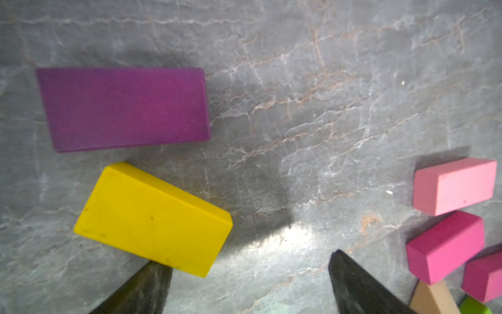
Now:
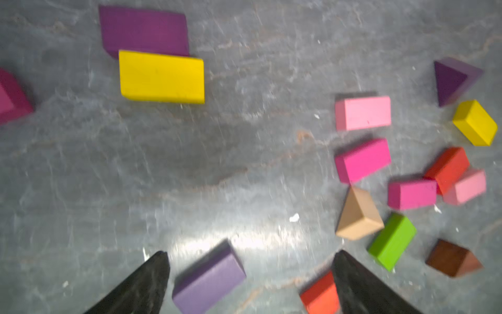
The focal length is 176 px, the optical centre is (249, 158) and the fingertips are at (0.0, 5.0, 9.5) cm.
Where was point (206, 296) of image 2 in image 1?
out of view
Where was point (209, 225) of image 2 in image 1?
out of view
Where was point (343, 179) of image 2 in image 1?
[416, 272]
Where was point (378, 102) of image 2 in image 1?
[479, 172]
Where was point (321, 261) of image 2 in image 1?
out of view
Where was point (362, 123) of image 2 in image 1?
[456, 204]
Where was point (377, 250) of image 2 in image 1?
out of view
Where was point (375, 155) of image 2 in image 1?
[466, 243]
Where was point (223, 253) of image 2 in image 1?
out of view
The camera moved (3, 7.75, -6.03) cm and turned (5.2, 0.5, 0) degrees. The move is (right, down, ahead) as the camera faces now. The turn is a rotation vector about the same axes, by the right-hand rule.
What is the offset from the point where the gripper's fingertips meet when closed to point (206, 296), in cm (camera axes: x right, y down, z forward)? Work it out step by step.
Match in image 1: out of view, so can't triangulate
Estimated depth ≈ 15.6 cm
Right of the camera ≈ -3.8 cm
Down from the camera ≈ 11.5 cm
From the fingertips = (right, down, depth) - fingertips = (-3.8, 11.5, 15.6) - (0.0, 5.0, 9.5) = (-3.8, 6.5, 6.1) cm
Would closing now pinch that exact spot? no
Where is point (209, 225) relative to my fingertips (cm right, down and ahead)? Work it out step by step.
Match in image 1: out of view, so can't triangulate
Estimated depth ≈ 16.7 cm
Right of the camera ≈ -3.7 cm
Down from the camera ≈ 5.9 cm
From the fingertips = (right, down, depth) - fingertips = (-3.7, 5.9, 16.7) - (0.0, 5.0, 9.5) = (-3.7, 0.9, 7.2) cm
Would closing now pinch that exact spot? no
